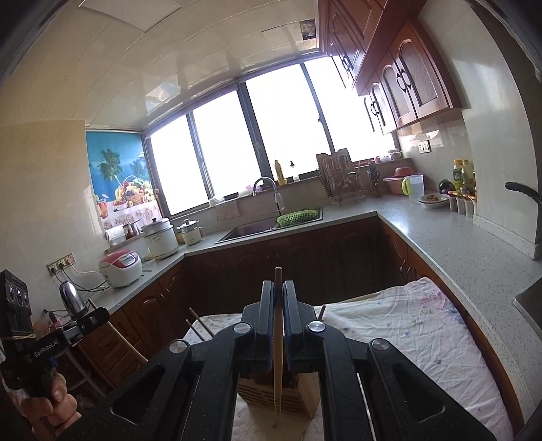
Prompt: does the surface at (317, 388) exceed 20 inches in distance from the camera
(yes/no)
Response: No

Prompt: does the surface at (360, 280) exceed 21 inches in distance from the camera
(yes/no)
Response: Yes

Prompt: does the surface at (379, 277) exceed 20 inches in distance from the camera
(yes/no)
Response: Yes

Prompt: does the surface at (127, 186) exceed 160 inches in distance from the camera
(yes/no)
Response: No

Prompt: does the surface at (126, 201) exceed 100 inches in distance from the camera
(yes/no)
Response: No

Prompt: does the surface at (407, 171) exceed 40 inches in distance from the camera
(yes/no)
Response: Yes

